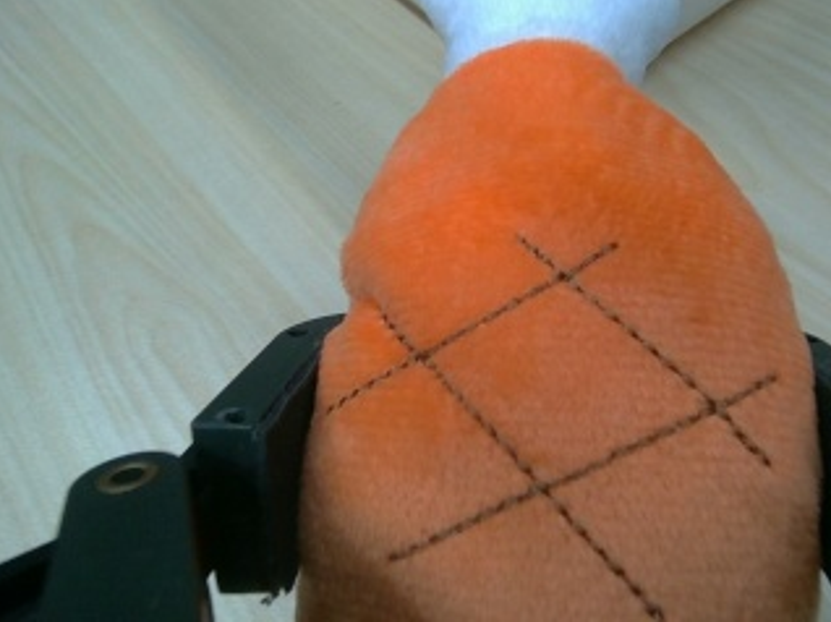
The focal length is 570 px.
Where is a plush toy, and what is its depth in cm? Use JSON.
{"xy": [560, 385], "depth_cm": 6.2}
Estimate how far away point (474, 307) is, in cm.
6.6
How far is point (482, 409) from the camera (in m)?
0.06
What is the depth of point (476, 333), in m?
0.07
